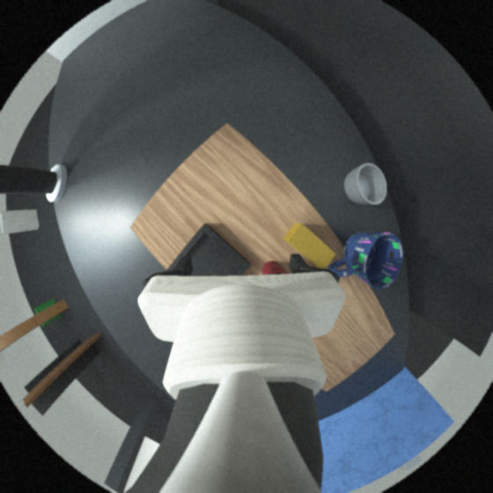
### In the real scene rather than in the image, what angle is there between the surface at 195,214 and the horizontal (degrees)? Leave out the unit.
0

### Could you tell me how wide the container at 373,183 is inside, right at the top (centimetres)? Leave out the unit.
5.7

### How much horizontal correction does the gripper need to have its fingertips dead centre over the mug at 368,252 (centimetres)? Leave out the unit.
19.6

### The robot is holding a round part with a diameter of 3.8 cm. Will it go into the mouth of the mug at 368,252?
yes

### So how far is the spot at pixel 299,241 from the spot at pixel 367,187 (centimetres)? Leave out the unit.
16.6

